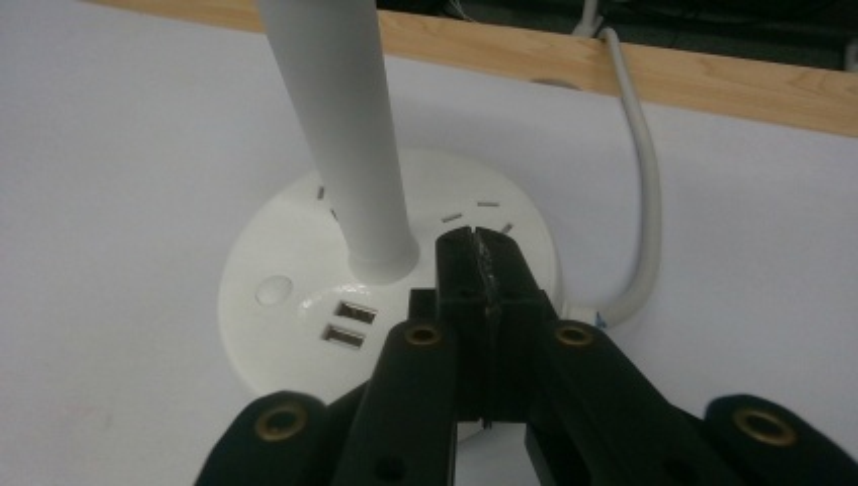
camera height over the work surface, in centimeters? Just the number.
15.0

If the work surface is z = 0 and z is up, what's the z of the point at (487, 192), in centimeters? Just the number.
2.9

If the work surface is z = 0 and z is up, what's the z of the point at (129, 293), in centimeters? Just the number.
0.0

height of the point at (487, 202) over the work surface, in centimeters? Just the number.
3.0

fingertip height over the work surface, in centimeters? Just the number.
5.7

